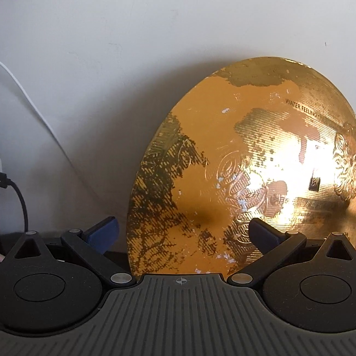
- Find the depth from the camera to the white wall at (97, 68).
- ~6.5 inches.
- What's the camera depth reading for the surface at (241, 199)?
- ~5.5 inches.
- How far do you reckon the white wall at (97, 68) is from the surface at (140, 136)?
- ~3.3 inches.
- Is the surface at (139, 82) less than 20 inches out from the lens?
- Yes.
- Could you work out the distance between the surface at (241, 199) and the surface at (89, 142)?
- ~6.3 inches.
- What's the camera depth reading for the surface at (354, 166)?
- ~6.5 inches.
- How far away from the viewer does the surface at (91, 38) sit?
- ~5.9 inches.
